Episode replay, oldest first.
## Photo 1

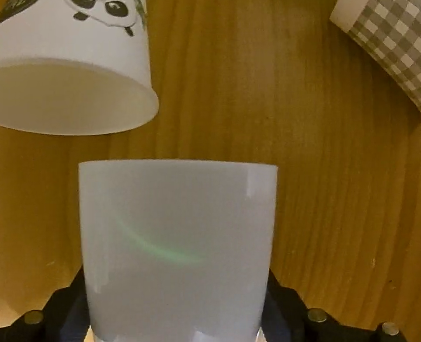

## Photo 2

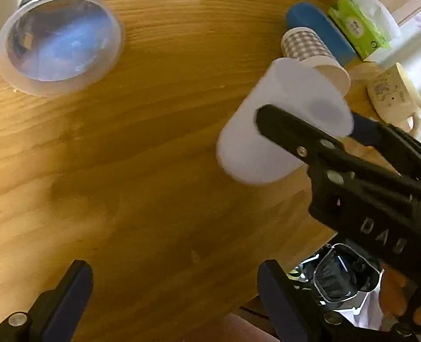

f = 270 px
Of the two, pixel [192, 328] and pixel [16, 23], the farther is pixel [192, 328].
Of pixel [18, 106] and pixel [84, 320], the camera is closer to pixel [84, 320].
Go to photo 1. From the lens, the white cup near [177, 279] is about 6.2cm away.
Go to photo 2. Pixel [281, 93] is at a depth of 13.8cm.
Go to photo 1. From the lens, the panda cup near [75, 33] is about 5.2cm away.
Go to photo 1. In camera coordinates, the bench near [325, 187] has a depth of 11.5cm.
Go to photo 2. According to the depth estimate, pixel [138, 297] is 16.4cm from the camera.
